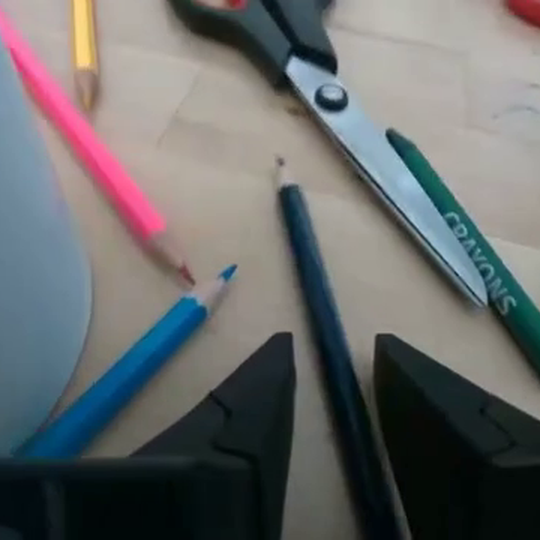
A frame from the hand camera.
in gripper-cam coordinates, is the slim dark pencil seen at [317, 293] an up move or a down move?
up
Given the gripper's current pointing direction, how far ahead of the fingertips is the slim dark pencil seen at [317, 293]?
0.5 inches
